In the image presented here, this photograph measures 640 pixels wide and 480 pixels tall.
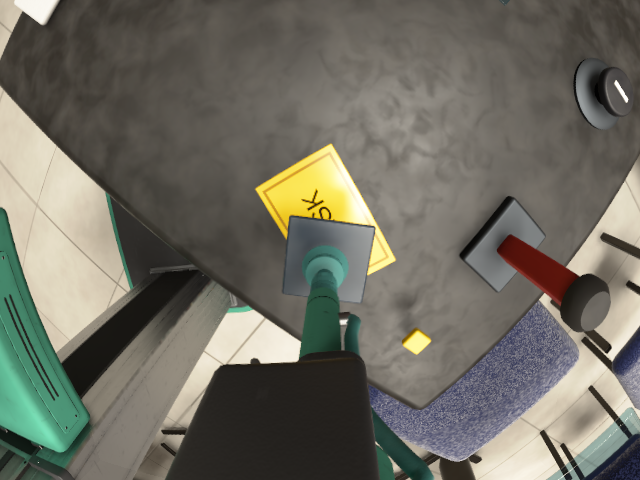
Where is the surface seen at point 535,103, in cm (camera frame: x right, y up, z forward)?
(23.9, 15.2, 28.4)

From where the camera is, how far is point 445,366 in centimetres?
38.2

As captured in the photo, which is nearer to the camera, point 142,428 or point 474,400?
point 142,428

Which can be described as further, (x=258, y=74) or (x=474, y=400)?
(x=474, y=400)

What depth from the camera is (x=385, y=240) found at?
0.33 metres

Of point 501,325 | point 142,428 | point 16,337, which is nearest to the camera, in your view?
point 16,337

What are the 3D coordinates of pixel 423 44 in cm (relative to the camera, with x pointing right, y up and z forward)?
(10.5, 19.7, 27.6)

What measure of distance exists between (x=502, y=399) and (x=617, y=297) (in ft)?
3.88

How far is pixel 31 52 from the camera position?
27.8cm

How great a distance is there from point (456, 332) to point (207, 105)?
1.268 feet

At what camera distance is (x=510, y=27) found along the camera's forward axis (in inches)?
10.27

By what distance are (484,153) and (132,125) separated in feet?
1.27

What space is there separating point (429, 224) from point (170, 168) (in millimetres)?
285

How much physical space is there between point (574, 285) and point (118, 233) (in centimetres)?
107.3

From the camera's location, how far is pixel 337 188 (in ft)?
1.05

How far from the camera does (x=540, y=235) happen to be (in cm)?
30.9

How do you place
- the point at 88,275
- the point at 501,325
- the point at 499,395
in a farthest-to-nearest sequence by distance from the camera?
the point at 88,275 > the point at 499,395 > the point at 501,325

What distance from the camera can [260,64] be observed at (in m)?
0.29

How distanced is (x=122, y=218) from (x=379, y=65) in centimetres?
88.8

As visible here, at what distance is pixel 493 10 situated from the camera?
0.843 ft

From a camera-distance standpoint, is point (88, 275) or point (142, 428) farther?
point (88, 275)

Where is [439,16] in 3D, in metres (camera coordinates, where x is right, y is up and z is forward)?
(0.124, 0.231, 0.266)

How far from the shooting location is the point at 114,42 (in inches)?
11.06
